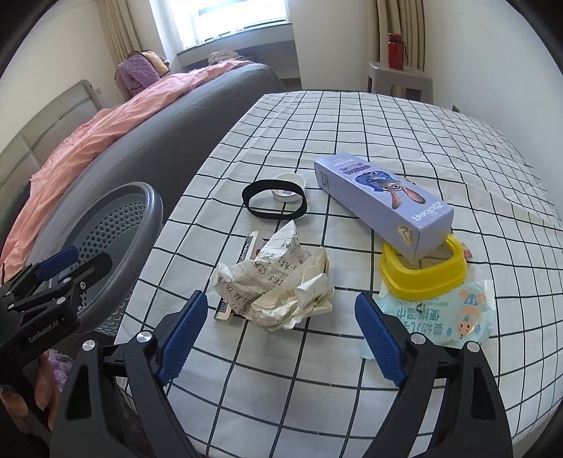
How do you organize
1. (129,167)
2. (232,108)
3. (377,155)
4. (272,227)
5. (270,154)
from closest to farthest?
(272,227) < (377,155) < (270,154) < (129,167) < (232,108)

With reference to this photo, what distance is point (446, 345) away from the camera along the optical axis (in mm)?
101

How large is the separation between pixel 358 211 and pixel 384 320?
11.4 cm

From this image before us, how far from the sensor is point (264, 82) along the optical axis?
0.851 meters

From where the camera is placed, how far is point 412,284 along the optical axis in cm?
12.0

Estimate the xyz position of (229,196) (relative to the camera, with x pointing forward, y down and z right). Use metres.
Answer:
(0.247, -0.047, -0.061)

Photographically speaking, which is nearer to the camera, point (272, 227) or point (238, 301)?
point (238, 301)

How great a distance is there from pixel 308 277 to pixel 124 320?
183 mm

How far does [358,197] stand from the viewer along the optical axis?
16.9 centimetres

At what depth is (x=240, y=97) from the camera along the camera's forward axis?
28.49 inches

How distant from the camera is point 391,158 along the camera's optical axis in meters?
0.256

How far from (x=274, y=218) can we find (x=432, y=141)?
0.308 m

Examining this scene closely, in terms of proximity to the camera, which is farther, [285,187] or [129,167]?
[129,167]

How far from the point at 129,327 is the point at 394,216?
0.245m

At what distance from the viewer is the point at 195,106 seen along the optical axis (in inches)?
21.86

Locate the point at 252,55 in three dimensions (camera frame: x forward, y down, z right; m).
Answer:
(1.702, -1.941, -0.310)

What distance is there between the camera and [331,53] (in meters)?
1.279

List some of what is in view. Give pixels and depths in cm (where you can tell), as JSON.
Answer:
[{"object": "red bottle", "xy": [394, 50]}, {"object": "grey stool", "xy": [401, 79], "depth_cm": 61.9}, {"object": "checked cloth", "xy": [352, 123], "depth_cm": 33.6}]
